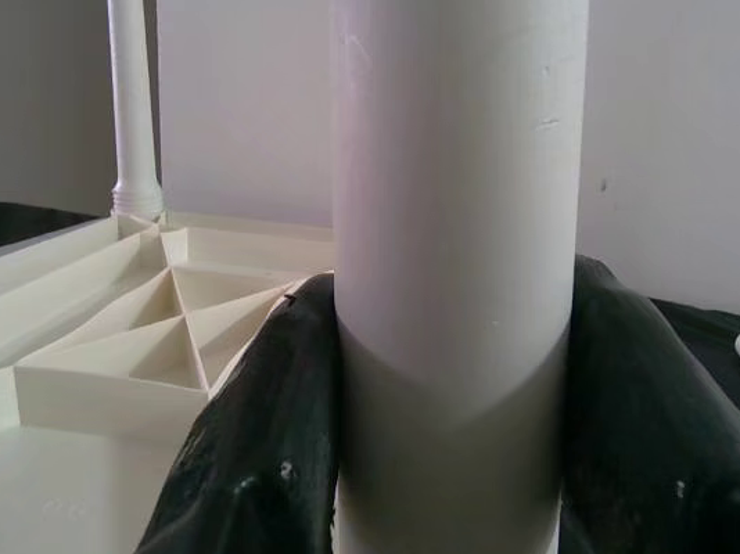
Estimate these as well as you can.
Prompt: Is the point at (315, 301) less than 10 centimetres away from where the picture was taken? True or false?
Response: True.

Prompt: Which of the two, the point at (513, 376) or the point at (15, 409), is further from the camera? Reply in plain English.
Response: The point at (15, 409).

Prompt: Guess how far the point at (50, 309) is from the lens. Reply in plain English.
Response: That's 41.6 centimetres.

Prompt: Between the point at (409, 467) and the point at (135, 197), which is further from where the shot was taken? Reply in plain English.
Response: It would be the point at (135, 197).

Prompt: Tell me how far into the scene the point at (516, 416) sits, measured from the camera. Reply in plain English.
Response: I'd say 6.8 centimetres.

